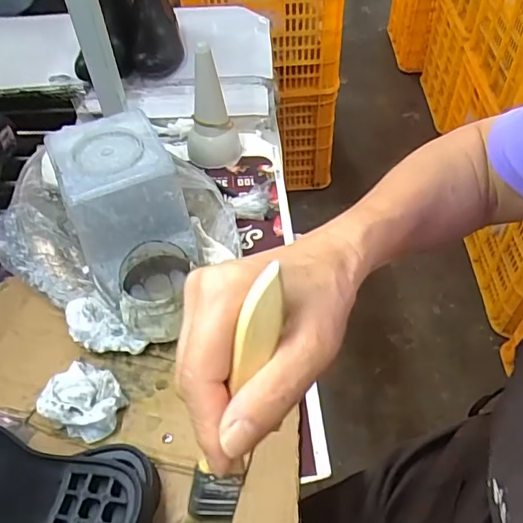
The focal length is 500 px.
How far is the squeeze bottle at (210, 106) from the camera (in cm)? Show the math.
Opposite edges: (207, 45), (207, 169)
Real size ≈ 14.8 cm
Size in the image = 169 − 45 = 124 px
Depth = focal length × real size ÷ size in the image = 500 × 14.8 ÷ 124 = 59.7 cm
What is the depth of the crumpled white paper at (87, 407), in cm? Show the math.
Opposite edges: (47, 381), (115, 431)
Real size ≈ 6.8 cm
Size in the image = √((115 − 47)² + (431 − 381)²) = 84 px
Depth = focal length × real size ÷ size in the image = 500 × 6.8 ÷ 84 = 40.5 cm
